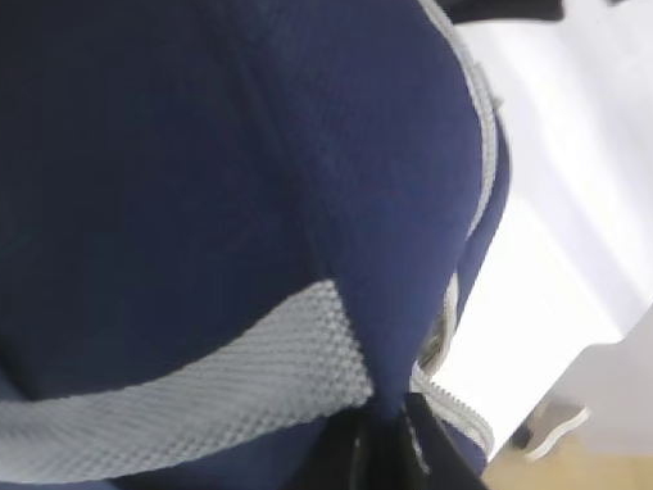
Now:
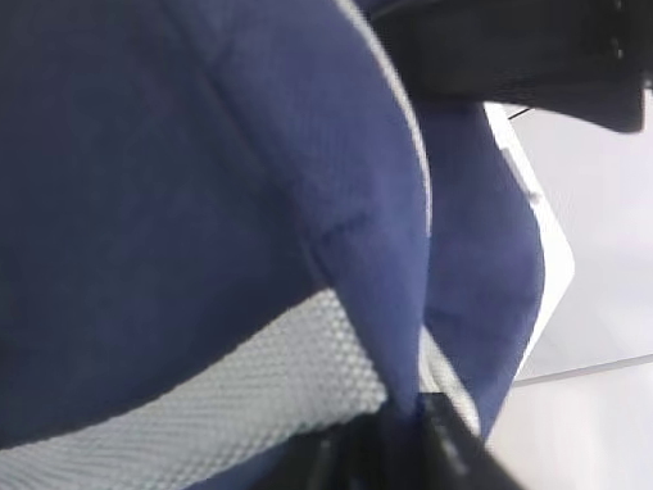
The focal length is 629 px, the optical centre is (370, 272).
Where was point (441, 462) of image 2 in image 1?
on the gripper
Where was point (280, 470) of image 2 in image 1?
on the gripper
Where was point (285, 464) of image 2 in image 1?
on the gripper
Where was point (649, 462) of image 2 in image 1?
out of view
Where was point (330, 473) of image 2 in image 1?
on the gripper
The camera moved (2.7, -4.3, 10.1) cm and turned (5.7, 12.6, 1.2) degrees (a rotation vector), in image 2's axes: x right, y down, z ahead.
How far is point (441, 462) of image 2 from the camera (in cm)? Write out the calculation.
Same point in image 1: it moves with the camera, so can't triangulate
Depth: about 9.0 cm
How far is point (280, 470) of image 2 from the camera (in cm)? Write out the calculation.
Same point in image 1: it moves with the camera, so can't triangulate
Depth: about 8.8 cm
